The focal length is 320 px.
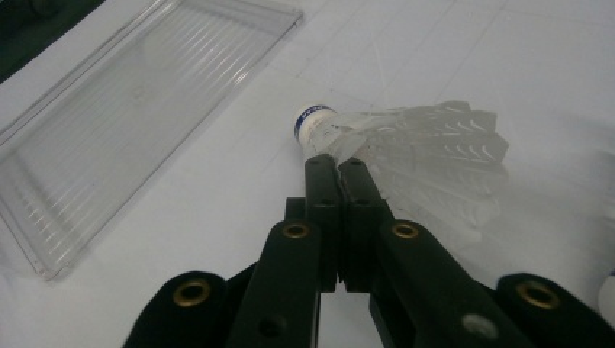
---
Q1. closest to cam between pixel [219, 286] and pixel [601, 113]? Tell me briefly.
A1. Pixel [219, 286] is the nearer one.

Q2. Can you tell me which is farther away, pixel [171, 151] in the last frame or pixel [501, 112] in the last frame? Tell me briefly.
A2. Farther: pixel [171, 151] in the last frame

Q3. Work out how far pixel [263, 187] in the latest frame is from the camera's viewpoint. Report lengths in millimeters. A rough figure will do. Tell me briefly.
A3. 180 mm from the camera.

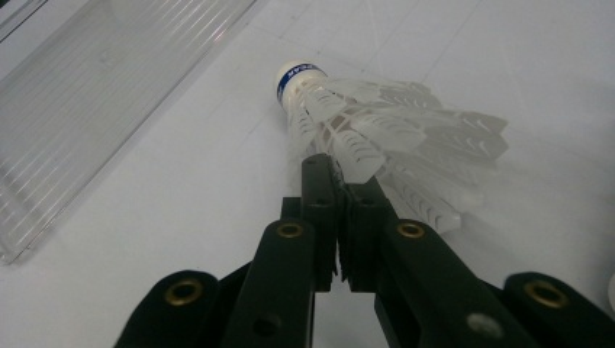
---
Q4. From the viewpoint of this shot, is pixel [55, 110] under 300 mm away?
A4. yes

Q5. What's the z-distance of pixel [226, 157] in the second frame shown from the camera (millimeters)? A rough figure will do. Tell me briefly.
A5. 165 mm or so.

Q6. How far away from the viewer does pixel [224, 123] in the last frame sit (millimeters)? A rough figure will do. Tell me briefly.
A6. Approximately 175 mm.

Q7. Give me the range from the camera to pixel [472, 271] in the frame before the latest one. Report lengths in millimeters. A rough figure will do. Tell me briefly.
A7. About 131 mm.

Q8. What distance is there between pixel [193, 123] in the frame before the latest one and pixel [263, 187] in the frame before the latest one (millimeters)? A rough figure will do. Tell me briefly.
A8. About 80 mm apart.

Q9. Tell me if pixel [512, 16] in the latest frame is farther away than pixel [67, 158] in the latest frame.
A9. no

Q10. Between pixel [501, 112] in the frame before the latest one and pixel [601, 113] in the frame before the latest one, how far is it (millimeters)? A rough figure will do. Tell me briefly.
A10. 42 mm or so.

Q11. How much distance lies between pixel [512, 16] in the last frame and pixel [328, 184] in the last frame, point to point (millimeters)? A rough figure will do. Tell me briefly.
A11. They're about 146 mm apart.

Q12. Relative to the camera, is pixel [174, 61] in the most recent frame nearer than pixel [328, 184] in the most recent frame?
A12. no

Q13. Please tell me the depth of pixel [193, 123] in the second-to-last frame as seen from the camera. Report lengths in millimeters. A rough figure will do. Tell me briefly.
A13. About 219 mm.

